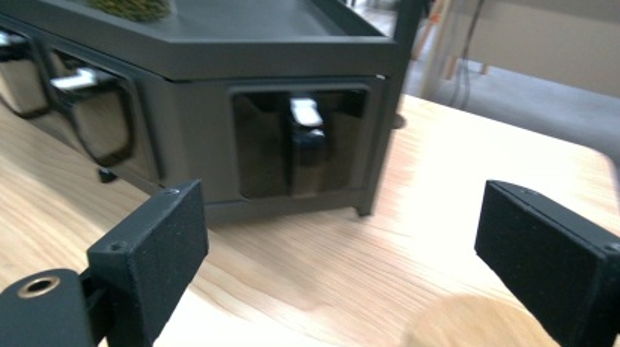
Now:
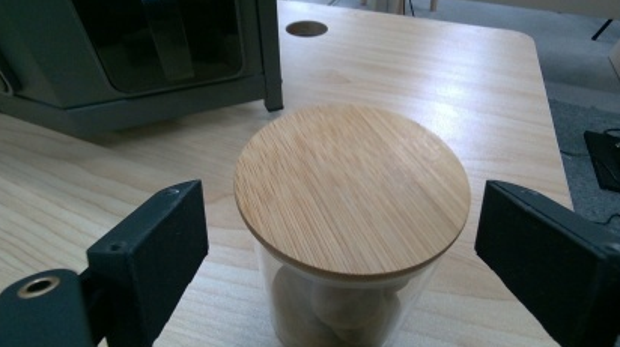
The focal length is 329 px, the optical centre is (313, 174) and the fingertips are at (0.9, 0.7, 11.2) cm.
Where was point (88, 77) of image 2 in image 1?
[222, 181]
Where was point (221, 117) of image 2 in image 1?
[317, 215]
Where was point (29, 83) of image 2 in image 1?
[171, 177]
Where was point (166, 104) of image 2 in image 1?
[278, 208]
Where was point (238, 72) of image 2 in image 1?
[344, 187]
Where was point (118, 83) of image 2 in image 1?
[246, 190]
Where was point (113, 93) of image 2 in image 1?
[239, 196]
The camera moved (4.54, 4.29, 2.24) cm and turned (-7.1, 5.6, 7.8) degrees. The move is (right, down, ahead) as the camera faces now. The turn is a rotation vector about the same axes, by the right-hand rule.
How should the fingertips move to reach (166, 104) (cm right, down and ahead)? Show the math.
Same point in image 1: (278, 208)
Lens distortion: small
With the camera's turn undone = (278, 208) rotated by (7.1, -5.6, -7.8) degrees = (248, 174)
Parallax in x = 248 − 166 = 82 px
Pixels from centre = 248 − 313 = -65 px
Depth = (focal length × move right − pixels from centre × move ahead) ÷ parallax = (329 × 4.54 − (-65) × 2.24) ÷ 82 = (1493.66 − (-145.6)) ÷ 82 = 1639.26 ÷ 82 = 20.0 cm
Right of the camera ≈ -9.1 cm
Down from the camera ≈ -4.3 cm
From the fingertips = (right, down, depth) − fingertips = (-9.1, -4.3, 20.0) − (0.9, 0.7, 11.2) = (-10.0, -5.0, 8.8) cm
Between the fingers? no
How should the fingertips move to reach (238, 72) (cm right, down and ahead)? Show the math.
Same point in image 1: (344, 187)
Lens distortion: small
With the camera's turn undone = (344, 187) rotated by (7.1, -5.6, -7.8) degrees = (311, 144)
Parallax in x = 311 − 238 = 73 px
Pixels from centre = 311 − 313 = -2 px
Depth = (focal length × move right − pixels from centre × move ahead) ÷ parallax = (329 × 4.54 − (-2) × 2.24) ÷ 73 = (1493.66 − (-4.48)) ÷ 73 = 1498.14 ÷ 73 = 20.5 cm
Right of the camera = (x − centre x) × depth ÷ focal length = (238 − 313) × 20.5 ÷ 329 = -4.7 cm
Down from the camera = (y − centre y) × depth ÷ focal length = (72 − 174) × 20.5 ÷ 329 = -6.4 cm
From the fingertips = (right, down, depth) − fingertips = (-4.7, -6.4, 20.5) − (0.9, 0.7, 11.2) = (-5.6, -7.1, 9.3) cm
Between the fingers? no
